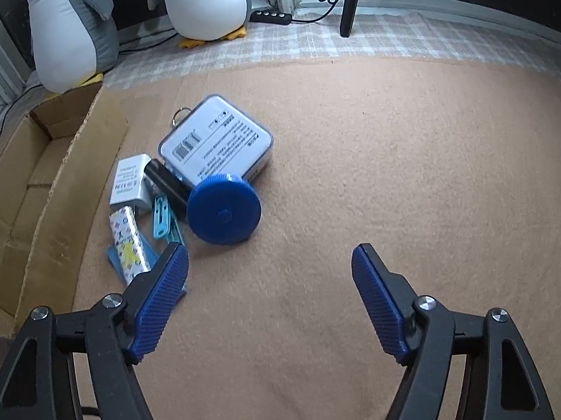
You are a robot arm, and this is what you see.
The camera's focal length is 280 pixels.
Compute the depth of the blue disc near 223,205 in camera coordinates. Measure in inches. 6.9 in, roughly.
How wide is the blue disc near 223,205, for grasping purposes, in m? That'd be about 0.049 m.
